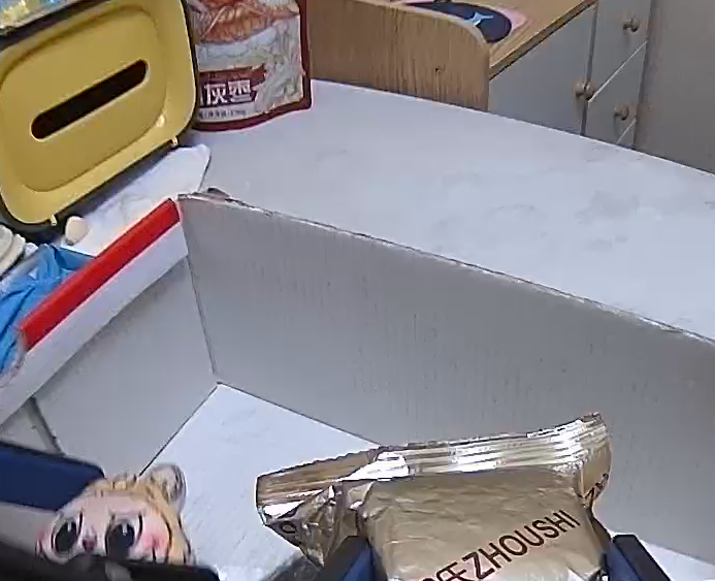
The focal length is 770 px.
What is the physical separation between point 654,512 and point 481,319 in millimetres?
102

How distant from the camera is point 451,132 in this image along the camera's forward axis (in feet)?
1.883

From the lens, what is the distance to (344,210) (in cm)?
49.9

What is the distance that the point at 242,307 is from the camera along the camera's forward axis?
33.6cm

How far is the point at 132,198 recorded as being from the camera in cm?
52.6

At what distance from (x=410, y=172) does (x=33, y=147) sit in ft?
0.837

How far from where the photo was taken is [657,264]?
0.431m

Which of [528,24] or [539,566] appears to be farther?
[528,24]

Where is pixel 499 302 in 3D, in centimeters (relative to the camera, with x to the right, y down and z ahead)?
(4.9, 0.4, 26.4)

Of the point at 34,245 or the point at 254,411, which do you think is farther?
the point at 34,245

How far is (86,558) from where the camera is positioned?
0.555 ft

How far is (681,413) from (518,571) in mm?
136

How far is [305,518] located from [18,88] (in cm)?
38.5

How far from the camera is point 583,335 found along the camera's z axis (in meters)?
0.250

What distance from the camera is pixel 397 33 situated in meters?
0.619

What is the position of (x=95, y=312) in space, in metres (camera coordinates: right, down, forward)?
(-0.102, 0.007, 0.288)

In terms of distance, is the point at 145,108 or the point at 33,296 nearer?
the point at 33,296

